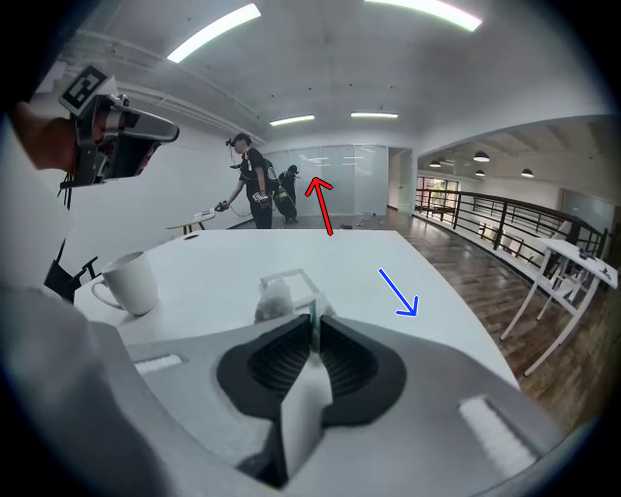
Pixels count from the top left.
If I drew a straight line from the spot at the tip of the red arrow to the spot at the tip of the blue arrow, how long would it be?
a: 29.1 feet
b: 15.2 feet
b
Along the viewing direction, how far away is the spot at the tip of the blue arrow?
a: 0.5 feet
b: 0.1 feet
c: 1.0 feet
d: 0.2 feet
a
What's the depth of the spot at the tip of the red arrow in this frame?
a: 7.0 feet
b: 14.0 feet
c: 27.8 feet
b
